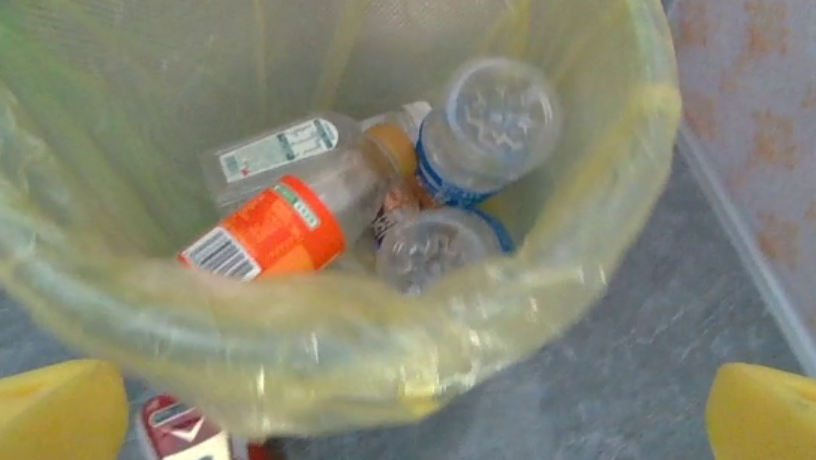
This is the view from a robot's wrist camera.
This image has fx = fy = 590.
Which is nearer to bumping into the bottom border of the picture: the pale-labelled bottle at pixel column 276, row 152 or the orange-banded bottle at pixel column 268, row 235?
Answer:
The orange-banded bottle.
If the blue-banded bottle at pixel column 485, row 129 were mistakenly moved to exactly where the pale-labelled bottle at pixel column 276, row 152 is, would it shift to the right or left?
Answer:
Left.
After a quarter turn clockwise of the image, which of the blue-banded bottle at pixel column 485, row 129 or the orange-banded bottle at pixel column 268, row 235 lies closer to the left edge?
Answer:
The orange-banded bottle.
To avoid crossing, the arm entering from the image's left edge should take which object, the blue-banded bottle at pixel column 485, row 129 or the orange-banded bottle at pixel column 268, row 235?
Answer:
The orange-banded bottle.
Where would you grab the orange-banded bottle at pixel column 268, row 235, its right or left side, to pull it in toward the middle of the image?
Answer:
Right.
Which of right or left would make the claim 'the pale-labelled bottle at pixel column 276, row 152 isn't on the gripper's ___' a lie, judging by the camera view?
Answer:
Left.
